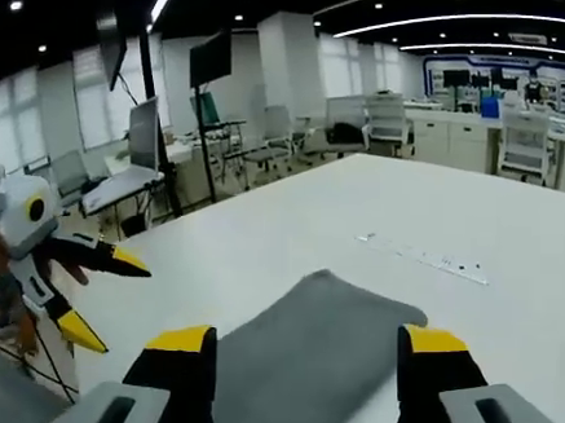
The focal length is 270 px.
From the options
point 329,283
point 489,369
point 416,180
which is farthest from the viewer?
point 416,180

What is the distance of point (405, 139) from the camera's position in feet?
8.646

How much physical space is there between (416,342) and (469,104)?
21.475 feet

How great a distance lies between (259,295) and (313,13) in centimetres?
522.3

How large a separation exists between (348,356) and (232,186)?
3.333m

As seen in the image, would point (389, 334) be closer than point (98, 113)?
Yes

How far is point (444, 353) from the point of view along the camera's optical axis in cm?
6.9

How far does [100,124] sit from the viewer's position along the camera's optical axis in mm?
3597

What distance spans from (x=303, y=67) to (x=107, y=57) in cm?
421.9

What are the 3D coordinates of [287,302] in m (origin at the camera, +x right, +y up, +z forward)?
(0.007, -0.140, 0.408)

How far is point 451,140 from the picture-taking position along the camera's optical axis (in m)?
2.249

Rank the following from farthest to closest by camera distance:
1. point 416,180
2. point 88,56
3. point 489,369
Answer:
point 88,56, point 416,180, point 489,369

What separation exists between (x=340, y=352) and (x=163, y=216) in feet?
9.841

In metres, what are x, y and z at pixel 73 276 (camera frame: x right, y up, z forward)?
(-0.253, -0.077, 0.252)

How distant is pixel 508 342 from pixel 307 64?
4.962 meters

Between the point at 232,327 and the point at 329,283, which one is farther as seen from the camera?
the point at 329,283

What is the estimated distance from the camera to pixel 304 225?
2.109 feet

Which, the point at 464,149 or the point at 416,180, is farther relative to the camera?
the point at 464,149

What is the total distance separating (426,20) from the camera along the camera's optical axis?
12.537 feet

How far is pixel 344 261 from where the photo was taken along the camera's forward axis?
1.591 ft

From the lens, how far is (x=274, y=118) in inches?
142.31

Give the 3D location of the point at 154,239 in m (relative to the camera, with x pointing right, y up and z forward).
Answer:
(-0.343, -0.076, 0.676)

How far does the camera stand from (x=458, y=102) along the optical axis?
188.04 inches
